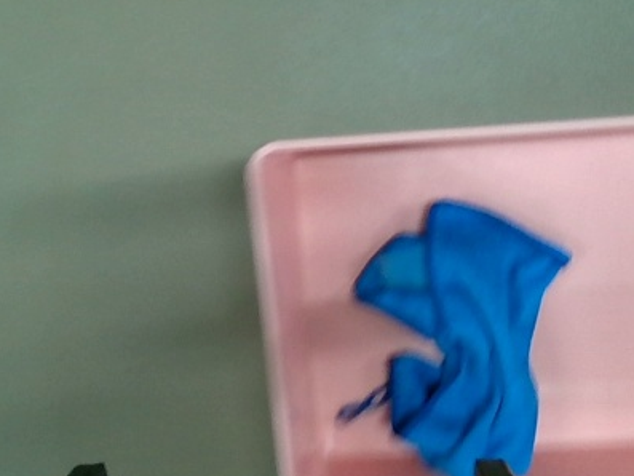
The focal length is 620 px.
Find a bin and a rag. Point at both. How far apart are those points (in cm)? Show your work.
Bin: pixel (317, 390), depth ≈ 43.3 cm
Rag: pixel (465, 341), depth ≈ 38.7 cm
Gap in the image plane ≈ 10.3 cm
Depth gap = 43.3 − 38.7 = 4.6 cm
Total distance = √(gap in the image plane² + depth gap²) = √(10.3² + 4.6²) = 11.3 cm
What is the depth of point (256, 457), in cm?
44.7
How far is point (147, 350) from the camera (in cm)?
43.1
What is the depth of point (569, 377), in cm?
42.1
